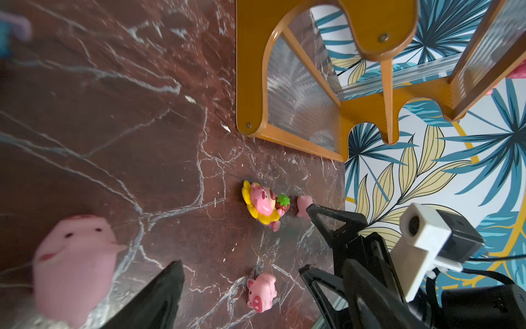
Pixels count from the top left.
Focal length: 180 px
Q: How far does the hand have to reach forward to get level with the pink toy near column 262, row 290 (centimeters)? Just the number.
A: 6.6
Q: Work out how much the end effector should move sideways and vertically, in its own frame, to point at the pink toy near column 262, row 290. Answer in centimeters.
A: left: 0.1, down: 13.1
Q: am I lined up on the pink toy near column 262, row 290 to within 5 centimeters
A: No
